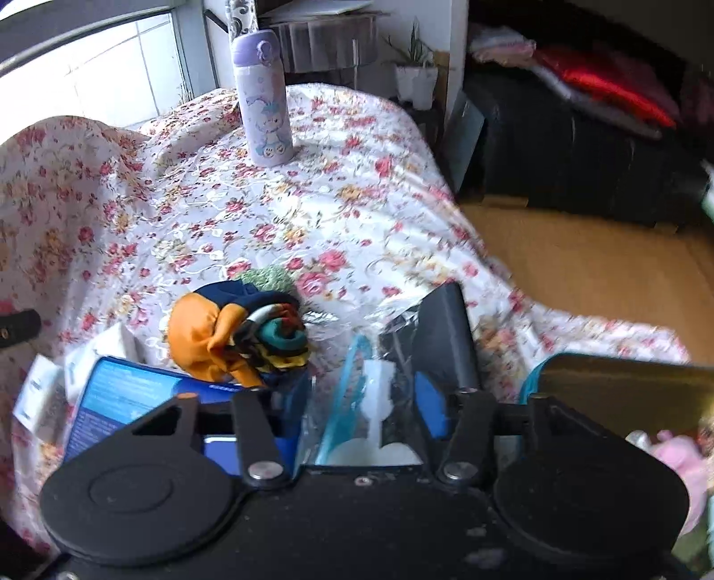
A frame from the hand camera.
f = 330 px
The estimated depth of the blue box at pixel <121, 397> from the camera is 145 mm.
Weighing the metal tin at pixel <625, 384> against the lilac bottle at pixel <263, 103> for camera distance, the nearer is the metal tin.
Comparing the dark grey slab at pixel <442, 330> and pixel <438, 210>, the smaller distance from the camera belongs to the dark grey slab at pixel <442, 330>.
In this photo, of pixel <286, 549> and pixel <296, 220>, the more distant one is pixel <296, 220>.
